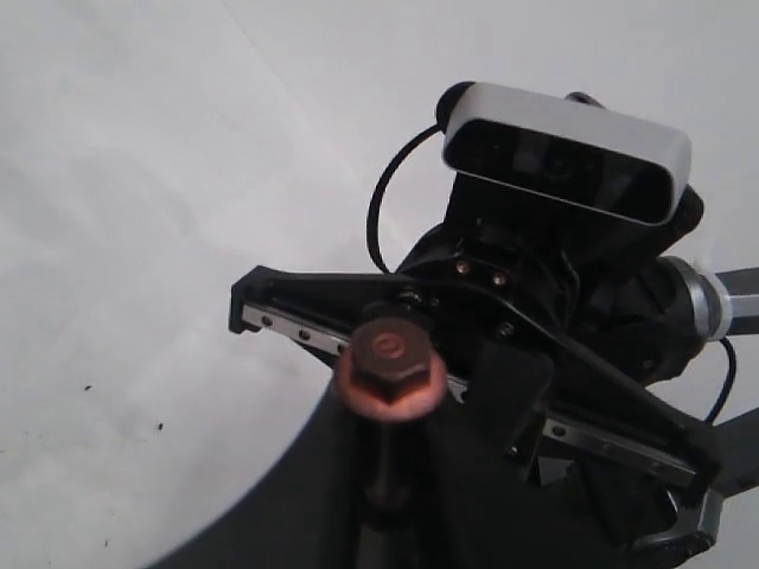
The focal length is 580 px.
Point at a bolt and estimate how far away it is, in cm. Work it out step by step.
Location: (391, 350)
Edge pixels: (352, 360), (429, 360)
Apparent span = 429 - 352 = 77 px
Actual span ~ 1.2 cm
Distance from the camera = focal length * actual span / apparent span = 580 * 1.2 / 77 = 9.0 cm
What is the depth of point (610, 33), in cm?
61.4
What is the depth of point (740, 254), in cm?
66.4
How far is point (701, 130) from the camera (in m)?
0.627
